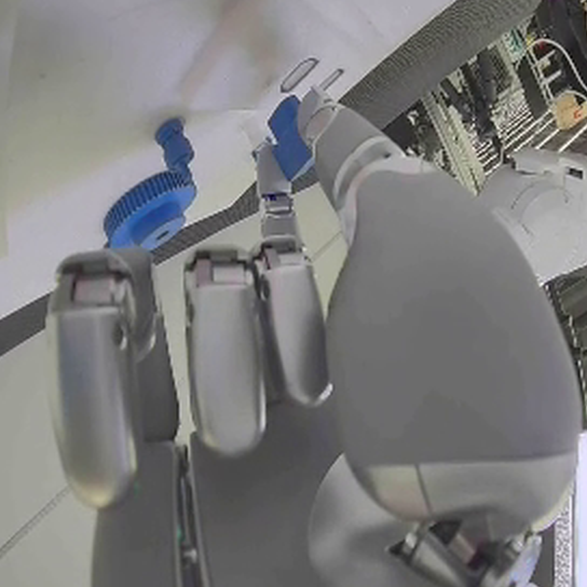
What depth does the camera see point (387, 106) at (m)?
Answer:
0.392 metres, roughly.
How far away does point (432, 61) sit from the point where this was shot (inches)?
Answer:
Depth: 11.5 inches.
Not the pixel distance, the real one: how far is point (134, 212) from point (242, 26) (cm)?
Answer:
It's about 10.2 centimetres.
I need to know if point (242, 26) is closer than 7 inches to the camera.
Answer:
yes
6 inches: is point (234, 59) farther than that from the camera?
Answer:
no
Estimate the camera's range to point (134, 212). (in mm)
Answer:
Approximately 149 millimetres.
